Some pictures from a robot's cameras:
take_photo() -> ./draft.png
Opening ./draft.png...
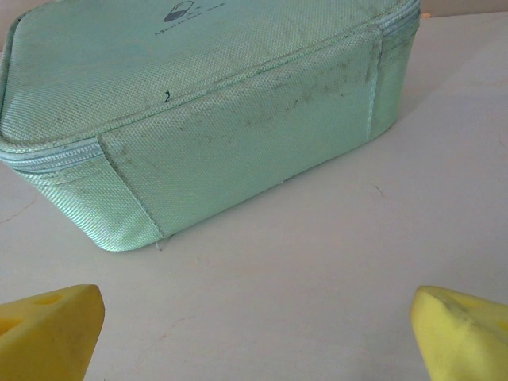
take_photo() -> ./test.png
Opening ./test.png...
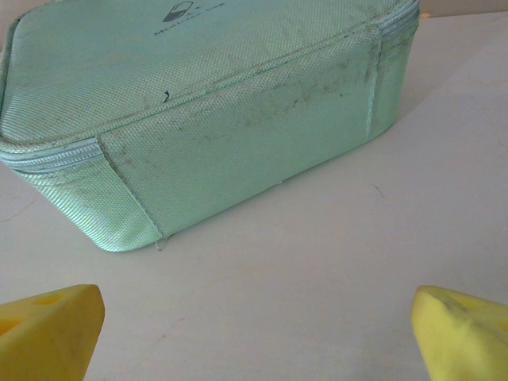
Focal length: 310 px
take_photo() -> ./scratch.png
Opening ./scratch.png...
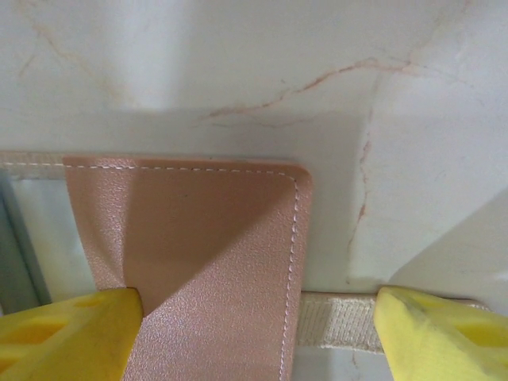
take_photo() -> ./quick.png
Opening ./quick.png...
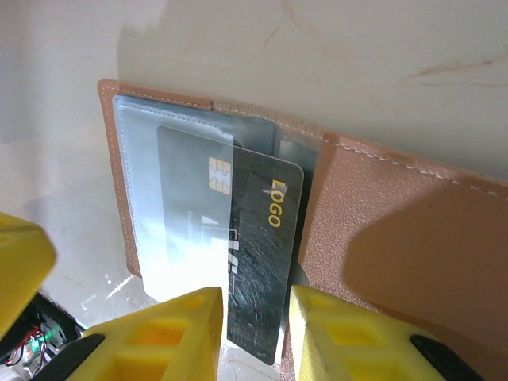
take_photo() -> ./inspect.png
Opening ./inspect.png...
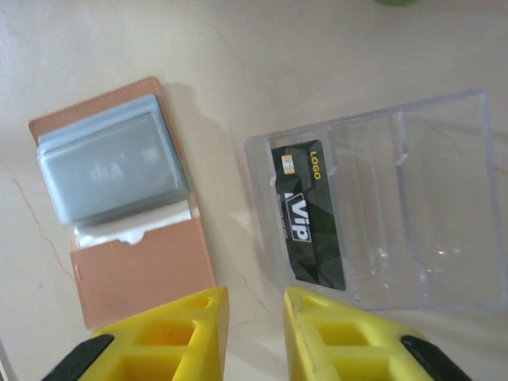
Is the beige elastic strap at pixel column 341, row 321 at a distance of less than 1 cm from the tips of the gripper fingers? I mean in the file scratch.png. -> No
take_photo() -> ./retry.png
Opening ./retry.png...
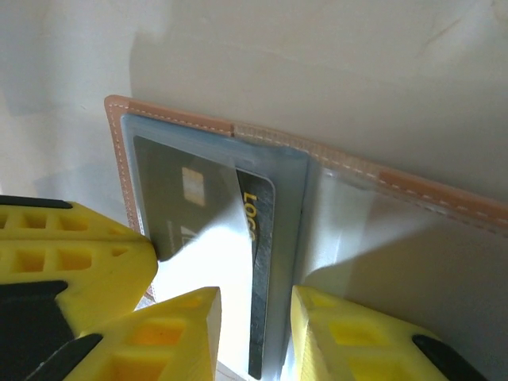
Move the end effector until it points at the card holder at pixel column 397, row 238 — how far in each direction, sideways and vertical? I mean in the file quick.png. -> 3.5 cm to the right, 2.6 cm up
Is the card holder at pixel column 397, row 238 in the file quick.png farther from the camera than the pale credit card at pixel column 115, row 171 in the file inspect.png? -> No
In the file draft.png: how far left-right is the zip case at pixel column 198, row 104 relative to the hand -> 3.0 cm to the left
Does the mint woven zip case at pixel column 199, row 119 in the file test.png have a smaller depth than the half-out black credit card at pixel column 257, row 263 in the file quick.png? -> No
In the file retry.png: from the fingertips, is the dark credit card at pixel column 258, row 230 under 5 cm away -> Yes
